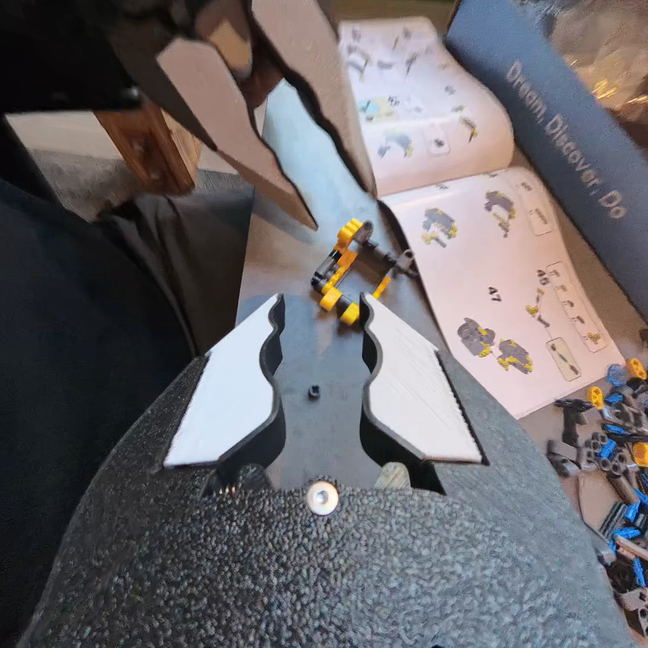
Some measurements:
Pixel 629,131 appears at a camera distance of 7.6 inches.
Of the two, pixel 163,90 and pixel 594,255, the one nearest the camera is pixel 163,90.
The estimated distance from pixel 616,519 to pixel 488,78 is 13.8 inches.
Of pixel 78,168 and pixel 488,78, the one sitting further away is pixel 78,168.
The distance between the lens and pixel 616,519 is 6.6 inches.
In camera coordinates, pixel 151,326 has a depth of 7.7 inches.
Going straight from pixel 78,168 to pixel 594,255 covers 53.6 inches.
